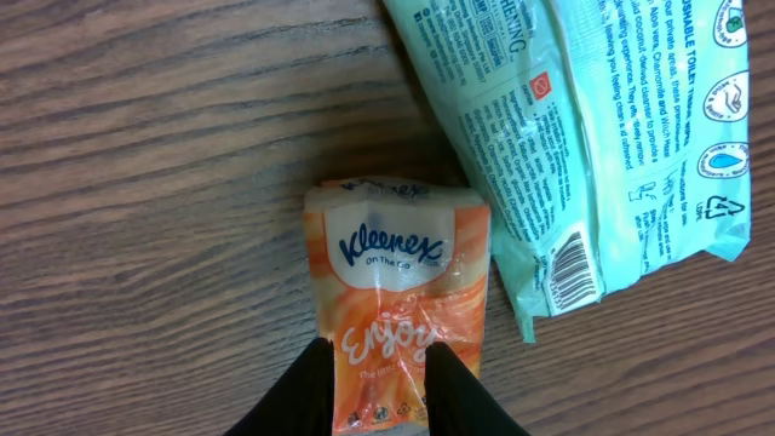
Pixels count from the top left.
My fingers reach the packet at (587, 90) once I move 4.9 centimeters to the right, 6.0 centimeters up and 2.7 centimeters forward.
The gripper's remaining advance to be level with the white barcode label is 2.8 centimeters.
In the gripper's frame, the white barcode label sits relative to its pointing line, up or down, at 0.1 centimeters up.
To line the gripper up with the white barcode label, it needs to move 5.8 centimeters to the right.
